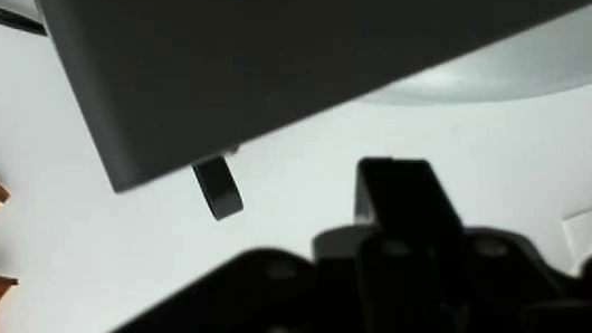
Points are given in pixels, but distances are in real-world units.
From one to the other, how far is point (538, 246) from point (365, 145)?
121mm

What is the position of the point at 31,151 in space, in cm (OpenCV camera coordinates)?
(-14.2, -0.8, 43.2)

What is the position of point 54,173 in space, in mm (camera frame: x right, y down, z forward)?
(-130, 4, 434)

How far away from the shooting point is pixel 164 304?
113 millimetres

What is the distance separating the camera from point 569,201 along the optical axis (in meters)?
0.497

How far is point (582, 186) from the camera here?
0.498m

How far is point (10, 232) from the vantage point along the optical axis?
0.431 metres

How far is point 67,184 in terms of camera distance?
0.436 meters

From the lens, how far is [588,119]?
496mm

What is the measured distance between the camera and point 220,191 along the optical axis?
447 millimetres

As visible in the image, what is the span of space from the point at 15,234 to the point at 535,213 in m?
0.297

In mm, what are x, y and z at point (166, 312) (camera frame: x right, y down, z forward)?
(-17, 20, 111)

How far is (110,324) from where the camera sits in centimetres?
44.4

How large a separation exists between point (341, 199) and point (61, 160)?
15.6cm

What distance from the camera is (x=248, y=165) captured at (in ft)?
1.498
